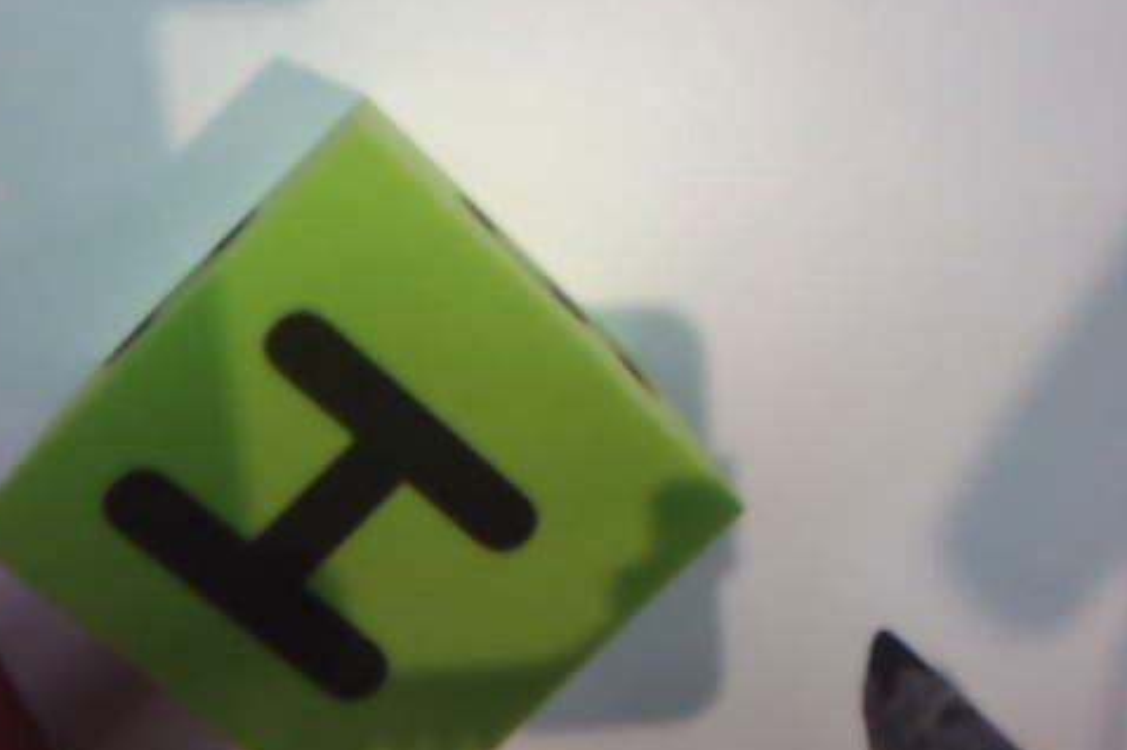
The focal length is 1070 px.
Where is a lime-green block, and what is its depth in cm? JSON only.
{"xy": [366, 487], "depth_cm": 9.8}
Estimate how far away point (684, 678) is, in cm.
16.0
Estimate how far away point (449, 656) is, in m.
0.102
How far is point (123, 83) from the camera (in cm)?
13.6
